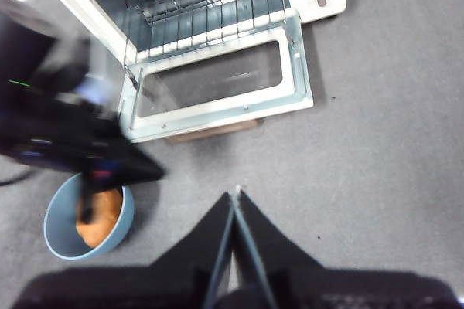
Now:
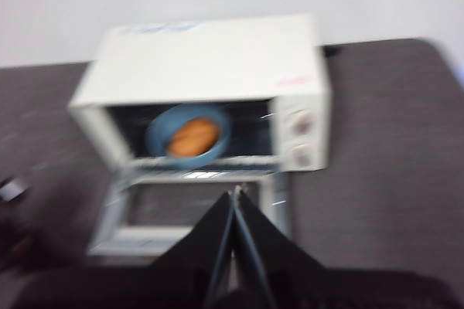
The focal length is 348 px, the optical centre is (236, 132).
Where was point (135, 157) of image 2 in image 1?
[142, 48]
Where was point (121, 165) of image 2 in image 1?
[130, 59]
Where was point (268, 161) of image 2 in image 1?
[283, 15]
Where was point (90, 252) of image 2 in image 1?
hidden
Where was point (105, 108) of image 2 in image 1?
out of view
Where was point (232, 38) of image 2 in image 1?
out of view
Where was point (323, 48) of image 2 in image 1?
out of view
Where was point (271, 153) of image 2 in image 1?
[286, 6]
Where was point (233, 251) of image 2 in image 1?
on the gripper
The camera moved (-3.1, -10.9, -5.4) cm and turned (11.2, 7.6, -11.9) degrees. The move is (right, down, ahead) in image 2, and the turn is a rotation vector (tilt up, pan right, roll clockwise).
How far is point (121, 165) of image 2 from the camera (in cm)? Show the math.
Match in image 1: (130, 59)
Lens distortion: small
With the camera's turn undone = (130, 59) rotated by (-11.2, -7.6, 11.9) degrees = (92, 101)
Shift in y = 101 - 165 = -64 px
Pixels from centre = 101 - 132 = -31 px
Depth = (focal length × move down - pixels from centre × move ahead) / shift = (348 × (-10.9) - (-31) × (-5.4)) / (-64) = (-3793.2 - 167.4) / (-64) = -3960.6 / (-64) = 61.9 cm
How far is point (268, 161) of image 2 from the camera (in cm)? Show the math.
Match in image 1: (283, 15)
Lens distortion: small
With the camera's turn undone = (283, 15) rotated by (-11.2, -7.6, 11.9) degrees = (251, 94)
Shift in y = 94 - 161 = -67 px
Pixels from centre = 94 - 132 = -38 px
Depth = (focal length × move down - pixels from centre × move ahead) / shift = (348 × (-10.9) - (-38) × (-5.4)) / (-67) = (-3793.2 - 205.2) / (-67) = -3998.4 / (-67) = 59.7 cm
